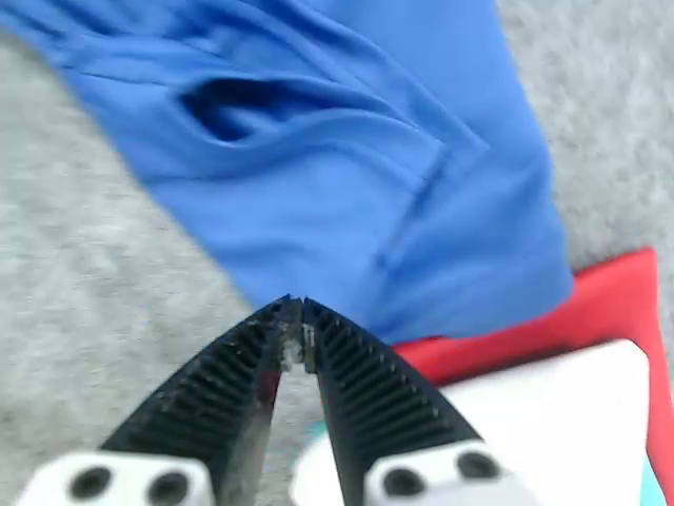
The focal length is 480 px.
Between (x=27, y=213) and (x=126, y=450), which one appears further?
(x=27, y=213)

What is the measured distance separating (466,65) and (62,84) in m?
0.141

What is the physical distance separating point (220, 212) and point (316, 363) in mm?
85

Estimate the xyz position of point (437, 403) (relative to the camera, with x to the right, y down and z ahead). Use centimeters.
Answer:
(2.1, 3.0, 9.3)

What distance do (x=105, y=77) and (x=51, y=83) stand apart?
0.063 feet

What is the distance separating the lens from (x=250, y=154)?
0.562 ft

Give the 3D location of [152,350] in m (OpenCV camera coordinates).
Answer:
(-0.079, 0.046, 0.211)

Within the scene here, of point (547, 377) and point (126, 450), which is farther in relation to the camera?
point (547, 377)

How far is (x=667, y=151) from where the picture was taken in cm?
19.4

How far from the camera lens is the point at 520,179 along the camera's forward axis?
174mm

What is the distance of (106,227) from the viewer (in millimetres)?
186

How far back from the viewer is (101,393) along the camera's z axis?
0.218 metres

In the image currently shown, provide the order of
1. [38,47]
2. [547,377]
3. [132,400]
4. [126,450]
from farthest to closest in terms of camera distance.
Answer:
[132,400]
[547,377]
[38,47]
[126,450]

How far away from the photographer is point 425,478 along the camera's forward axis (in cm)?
7.4

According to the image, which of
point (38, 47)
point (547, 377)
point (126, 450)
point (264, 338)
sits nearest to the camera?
point (126, 450)

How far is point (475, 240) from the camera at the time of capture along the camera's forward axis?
179mm

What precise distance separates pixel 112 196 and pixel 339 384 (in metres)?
0.126

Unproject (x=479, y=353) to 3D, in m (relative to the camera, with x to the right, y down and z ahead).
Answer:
(0.065, 0.047, 0.211)

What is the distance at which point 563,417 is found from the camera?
185 mm

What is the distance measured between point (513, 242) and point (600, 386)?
6.7 centimetres

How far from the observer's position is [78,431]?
226 mm

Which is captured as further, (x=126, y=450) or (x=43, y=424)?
(x=43, y=424)

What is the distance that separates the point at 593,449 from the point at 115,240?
207 millimetres
